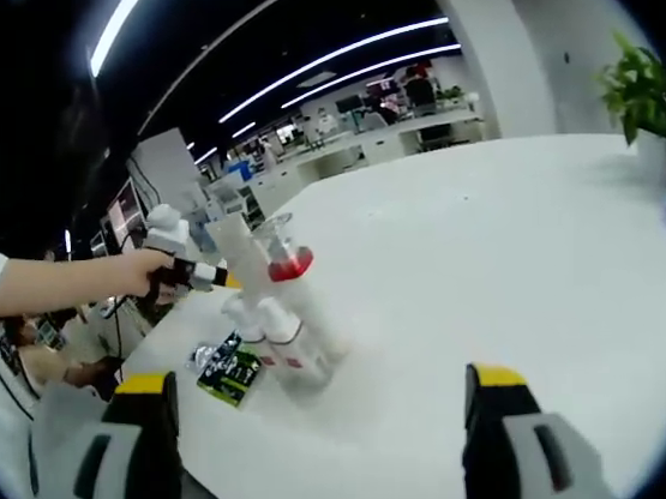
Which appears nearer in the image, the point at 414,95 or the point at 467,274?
the point at 467,274

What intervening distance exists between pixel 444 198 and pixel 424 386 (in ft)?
1.43

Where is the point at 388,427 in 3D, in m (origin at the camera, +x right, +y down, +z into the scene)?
(0.050, 0.152, 0.173)

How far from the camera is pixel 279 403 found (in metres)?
0.23

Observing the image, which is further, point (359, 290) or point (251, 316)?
point (359, 290)

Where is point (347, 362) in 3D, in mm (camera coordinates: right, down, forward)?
(17, 124, 256)

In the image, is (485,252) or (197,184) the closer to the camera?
(485,252)

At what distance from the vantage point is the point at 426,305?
0.28 m

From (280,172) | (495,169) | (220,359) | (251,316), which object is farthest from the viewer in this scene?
(280,172)

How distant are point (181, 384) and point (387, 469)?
33.2 centimetres

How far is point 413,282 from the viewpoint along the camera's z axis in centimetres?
32.9

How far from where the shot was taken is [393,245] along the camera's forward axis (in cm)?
43.6

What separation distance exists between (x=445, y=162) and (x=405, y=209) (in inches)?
14.62

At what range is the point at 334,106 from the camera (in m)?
4.74

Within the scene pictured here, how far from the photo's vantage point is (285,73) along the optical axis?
3865mm

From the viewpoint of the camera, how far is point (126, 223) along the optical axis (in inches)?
24.04

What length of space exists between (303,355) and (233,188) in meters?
3.53

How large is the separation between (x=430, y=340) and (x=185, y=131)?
5.41 metres

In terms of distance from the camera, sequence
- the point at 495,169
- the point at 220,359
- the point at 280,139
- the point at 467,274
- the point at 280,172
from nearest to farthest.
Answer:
the point at 467,274
the point at 220,359
the point at 495,169
the point at 280,172
the point at 280,139

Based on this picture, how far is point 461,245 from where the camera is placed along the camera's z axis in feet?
1.17

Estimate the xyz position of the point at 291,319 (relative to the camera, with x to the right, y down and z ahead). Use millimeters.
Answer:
(-36, 60, 209)

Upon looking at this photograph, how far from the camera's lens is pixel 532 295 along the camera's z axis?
0.22 m

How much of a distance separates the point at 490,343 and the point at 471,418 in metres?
0.17
